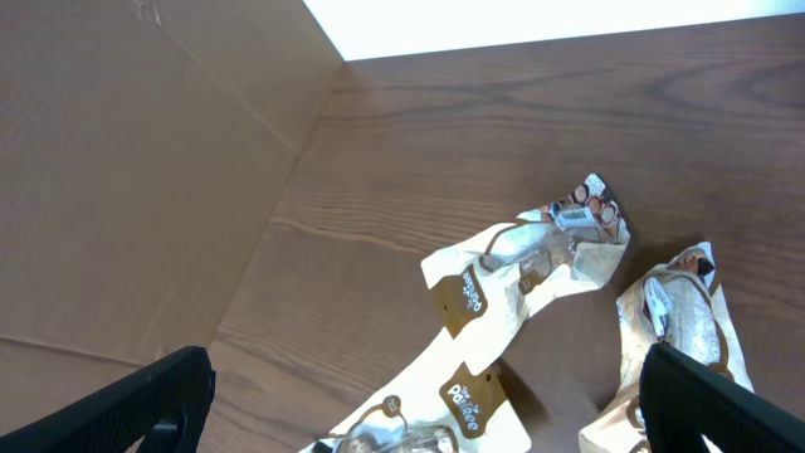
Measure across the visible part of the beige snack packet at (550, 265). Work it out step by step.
True size ~ 20.4 cm
Edges: (444, 318), (626, 228)
Size in the image = sqrt((626 - 444)**2 + (318 - 228)**2) = 203 px
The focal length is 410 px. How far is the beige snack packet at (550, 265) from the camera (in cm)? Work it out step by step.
Distance from the camera = focal length * true size / size in the image = 410 * 20.4 / 203 = 41.2 cm
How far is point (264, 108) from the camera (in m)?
0.651
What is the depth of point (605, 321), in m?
0.397
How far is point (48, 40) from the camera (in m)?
0.423
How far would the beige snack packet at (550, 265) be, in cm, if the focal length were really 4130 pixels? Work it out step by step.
Distance from the camera = focal length * true size / size in the image = 4130 * 20.4 / 203 = 415.0 cm
